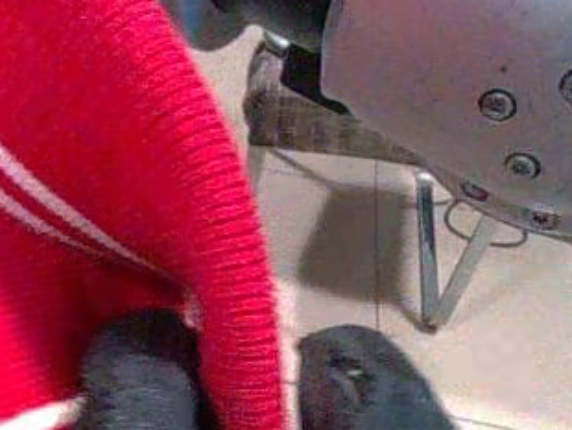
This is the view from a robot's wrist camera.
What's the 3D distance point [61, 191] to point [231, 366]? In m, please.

0.032 meters.

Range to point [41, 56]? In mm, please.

80 millimeters.

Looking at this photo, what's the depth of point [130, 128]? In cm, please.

7.6 centimeters.

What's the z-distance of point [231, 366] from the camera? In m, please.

0.074 meters.

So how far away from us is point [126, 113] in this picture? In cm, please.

7.6 centimeters.

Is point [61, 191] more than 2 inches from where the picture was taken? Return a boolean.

True

